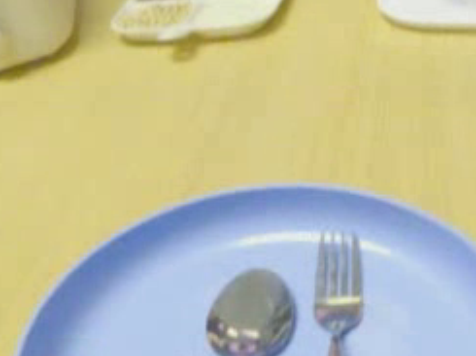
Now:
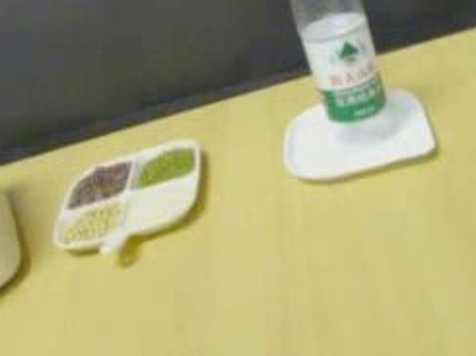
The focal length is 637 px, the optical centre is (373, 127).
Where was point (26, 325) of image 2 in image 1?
[51, 102]
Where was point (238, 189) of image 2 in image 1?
[319, 19]
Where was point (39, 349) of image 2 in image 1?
[55, 130]
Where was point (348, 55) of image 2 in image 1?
out of view
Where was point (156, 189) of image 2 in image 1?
out of view
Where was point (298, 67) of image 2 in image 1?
out of view
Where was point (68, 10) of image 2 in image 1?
out of view
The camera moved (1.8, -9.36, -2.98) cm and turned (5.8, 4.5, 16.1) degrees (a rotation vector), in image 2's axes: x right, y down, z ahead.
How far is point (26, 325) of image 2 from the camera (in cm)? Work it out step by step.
Same point in image 1: (51, 102)
Lens distortion: too large to triangulate
Depth by eye ≈ 47.8 cm
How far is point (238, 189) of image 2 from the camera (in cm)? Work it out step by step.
Same point in image 1: (319, 19)
Lens distortion: too large to triangulate
Depth by eye ≈ 59.6 cm
